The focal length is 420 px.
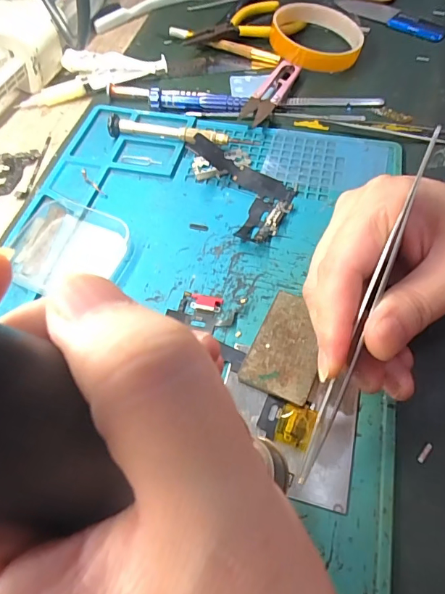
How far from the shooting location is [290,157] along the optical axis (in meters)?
0.309

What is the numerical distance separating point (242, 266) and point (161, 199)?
80 millimetres

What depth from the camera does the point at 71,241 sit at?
0.270m

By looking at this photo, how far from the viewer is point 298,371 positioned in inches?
8.64

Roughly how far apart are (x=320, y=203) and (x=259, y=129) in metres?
0.086

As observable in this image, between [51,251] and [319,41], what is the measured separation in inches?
12.99

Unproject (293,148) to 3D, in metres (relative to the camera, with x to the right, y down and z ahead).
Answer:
(0.054, -0.112, 0.314)

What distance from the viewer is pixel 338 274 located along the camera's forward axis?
176 millimetres

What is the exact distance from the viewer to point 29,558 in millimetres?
70

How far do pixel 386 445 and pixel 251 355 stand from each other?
77mm

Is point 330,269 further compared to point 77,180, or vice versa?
point 77,180

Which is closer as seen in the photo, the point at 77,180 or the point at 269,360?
the point at 269,360

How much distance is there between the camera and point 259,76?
0.366 m

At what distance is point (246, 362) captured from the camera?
0.732 feet

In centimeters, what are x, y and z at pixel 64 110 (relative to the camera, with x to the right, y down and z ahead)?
(-13.6, -16.1, 35.7)

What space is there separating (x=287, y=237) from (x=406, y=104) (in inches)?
6.74

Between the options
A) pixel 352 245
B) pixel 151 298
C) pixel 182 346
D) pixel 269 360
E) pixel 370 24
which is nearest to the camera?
pixel 182 346

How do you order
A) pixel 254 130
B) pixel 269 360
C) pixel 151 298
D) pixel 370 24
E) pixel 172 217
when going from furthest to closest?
pixel 370 24
pixel 254 130
pixel 172 217
pixel 151 298
pixel 269 360

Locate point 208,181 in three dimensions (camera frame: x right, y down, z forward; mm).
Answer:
(-10, -83, 299)

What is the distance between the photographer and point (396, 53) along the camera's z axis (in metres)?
0.374

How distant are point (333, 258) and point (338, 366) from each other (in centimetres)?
4.5

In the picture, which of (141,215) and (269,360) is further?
(141,215)

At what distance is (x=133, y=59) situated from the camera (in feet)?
1.207
